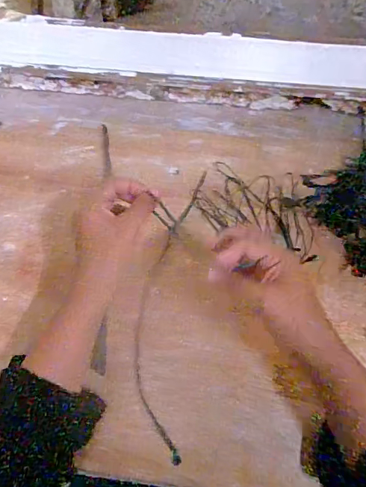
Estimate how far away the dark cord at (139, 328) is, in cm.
45.6
